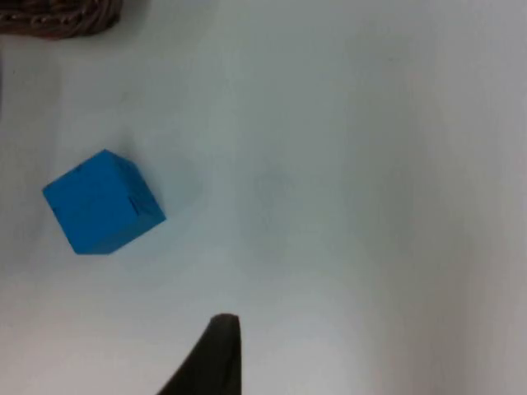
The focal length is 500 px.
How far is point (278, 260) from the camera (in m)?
0.345
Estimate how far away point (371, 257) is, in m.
0.335
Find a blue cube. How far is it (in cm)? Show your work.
Pixel: (100, 202)
Endpoints: (62, 228), (143, 179)
Span in pixels = √((143 - 62)² + (228 - 179)²) = 95 px
Physical span ≈ 6.4 cm
Depth = focal length · physical span / span in pixels = 500 · 6.4 / 95 = 33.7 cm
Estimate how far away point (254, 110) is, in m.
0.358
